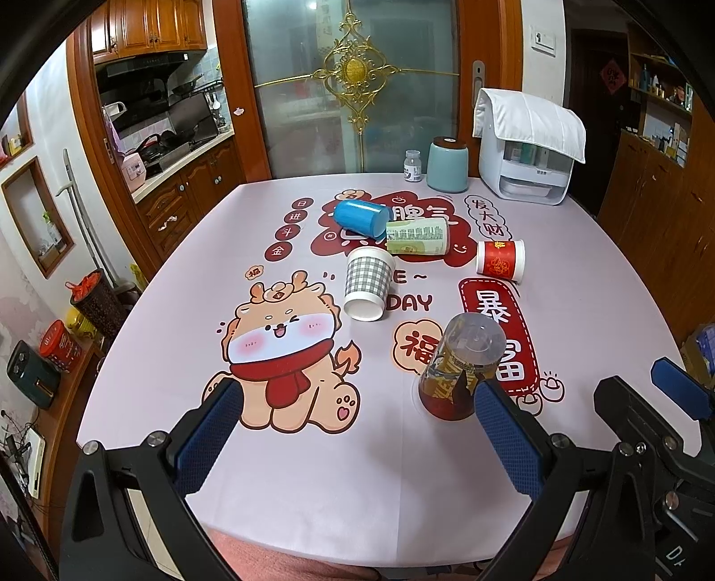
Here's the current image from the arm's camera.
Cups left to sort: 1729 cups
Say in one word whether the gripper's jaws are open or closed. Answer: Open
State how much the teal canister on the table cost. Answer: I can't tell the canister's price from the photo.
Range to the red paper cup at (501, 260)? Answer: Roughly 0.388m
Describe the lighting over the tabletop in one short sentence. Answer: The tabletop is brightly lit and easy to see.
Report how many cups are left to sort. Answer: 1729 cups
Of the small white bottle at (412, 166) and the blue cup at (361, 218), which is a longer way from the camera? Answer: The small white bottle
